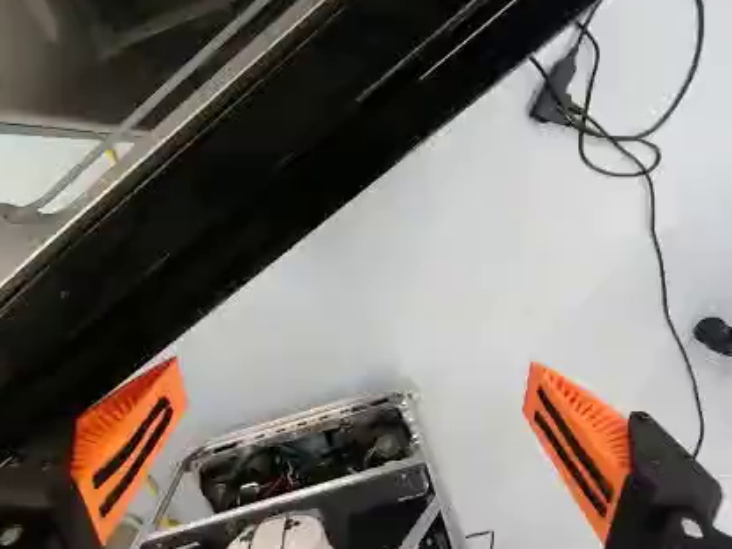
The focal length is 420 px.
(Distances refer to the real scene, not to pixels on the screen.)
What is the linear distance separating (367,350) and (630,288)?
642mm

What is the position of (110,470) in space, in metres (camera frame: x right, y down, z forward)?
(-0.075, 0.058, 0.121)

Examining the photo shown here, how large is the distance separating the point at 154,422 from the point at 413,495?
66.3 centimetres

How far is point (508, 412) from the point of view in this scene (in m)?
1.077

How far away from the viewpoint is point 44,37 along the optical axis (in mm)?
344

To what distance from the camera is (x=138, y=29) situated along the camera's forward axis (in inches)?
17.21

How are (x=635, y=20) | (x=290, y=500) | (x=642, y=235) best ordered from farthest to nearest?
(x=642, y=235)
(x=635, y=20)
(x=290, y=500)

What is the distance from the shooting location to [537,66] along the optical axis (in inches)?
33.27

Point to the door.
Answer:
(302, 147)

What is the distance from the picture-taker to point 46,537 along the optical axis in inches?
3.87

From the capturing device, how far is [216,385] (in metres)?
0.980

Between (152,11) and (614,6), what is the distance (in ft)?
2.839

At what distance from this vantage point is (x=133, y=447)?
0.133 m

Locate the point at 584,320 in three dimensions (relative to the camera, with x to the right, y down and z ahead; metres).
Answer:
(0.526, 0.111, 1.027)

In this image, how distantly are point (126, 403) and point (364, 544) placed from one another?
648 mm

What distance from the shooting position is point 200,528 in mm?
694

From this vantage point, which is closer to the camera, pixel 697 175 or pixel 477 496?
pixel 697 175

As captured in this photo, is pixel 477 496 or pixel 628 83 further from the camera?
pixel 477 496
